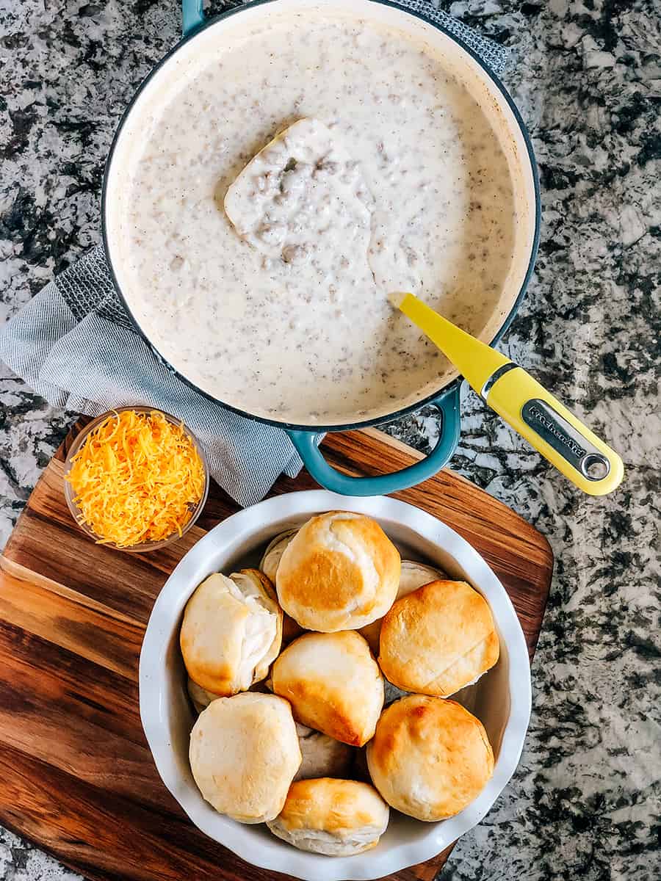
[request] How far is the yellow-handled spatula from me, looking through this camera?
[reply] About 31.0 in.
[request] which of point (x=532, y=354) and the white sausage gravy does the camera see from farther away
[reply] Point (x=532, y=354).
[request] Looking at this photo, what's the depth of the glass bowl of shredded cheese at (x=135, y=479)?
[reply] About 36.8 in.
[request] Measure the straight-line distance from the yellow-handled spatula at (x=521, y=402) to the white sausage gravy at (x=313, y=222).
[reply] About 7.6 in.
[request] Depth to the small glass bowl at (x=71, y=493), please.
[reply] About 37.5 in.
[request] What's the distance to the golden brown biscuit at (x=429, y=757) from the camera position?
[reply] About 34.2 in.
